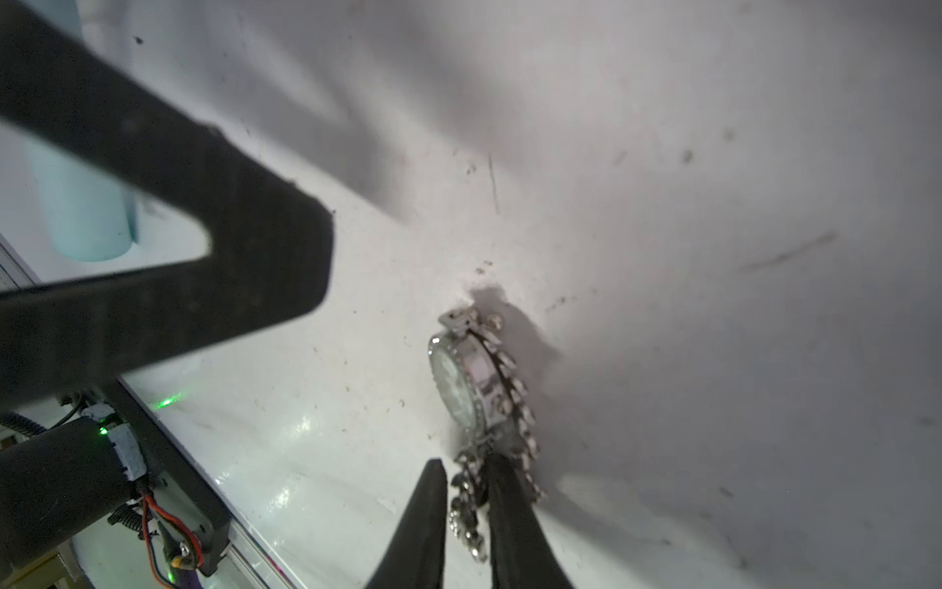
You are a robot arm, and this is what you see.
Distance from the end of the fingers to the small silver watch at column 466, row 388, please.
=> 32 mm
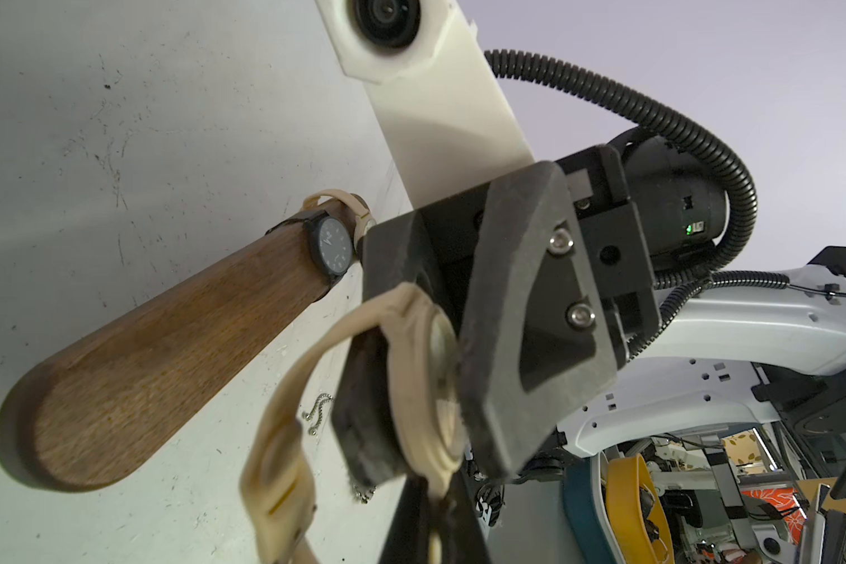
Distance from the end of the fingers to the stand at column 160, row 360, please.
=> 135 mm
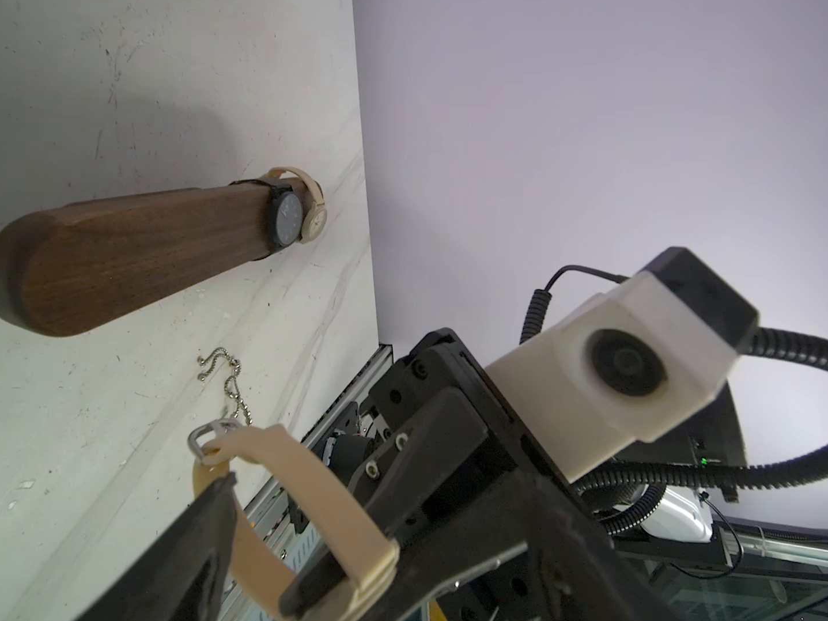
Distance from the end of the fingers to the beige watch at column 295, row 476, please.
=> 27 mm
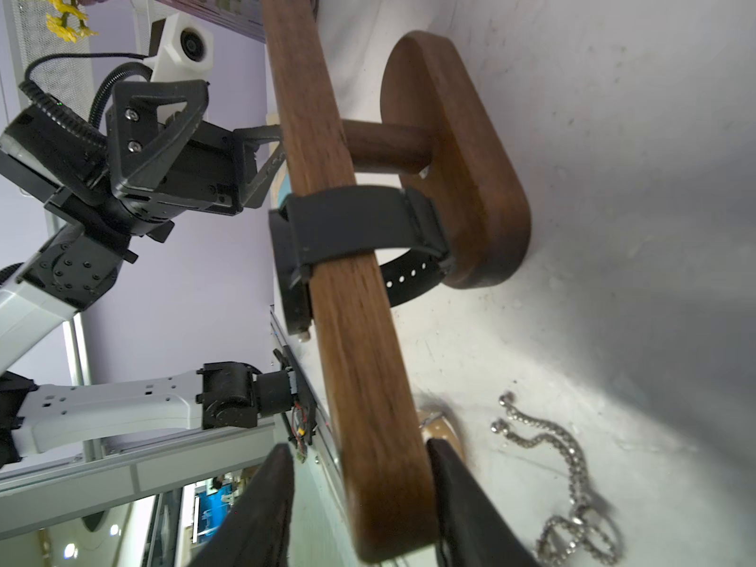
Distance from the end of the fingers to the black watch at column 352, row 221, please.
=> 65 mm
